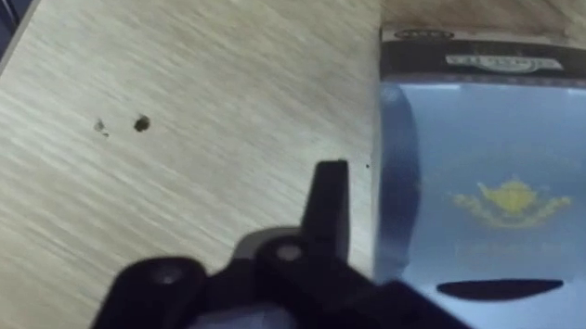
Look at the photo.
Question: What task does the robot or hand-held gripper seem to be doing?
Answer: It seems to be reaching beside a box, perhaps to grasp or move it.

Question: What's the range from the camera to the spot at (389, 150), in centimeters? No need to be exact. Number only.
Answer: 15

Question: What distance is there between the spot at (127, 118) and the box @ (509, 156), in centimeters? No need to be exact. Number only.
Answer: 15

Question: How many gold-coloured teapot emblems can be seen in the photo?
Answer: There is one gold-coloured teapot emblem.

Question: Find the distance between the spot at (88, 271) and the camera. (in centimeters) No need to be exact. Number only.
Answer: 28

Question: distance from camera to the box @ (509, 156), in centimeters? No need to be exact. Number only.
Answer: 14

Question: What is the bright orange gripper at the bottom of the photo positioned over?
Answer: The gripper is black, not bright orange, and it is over a pale wood-look surface.

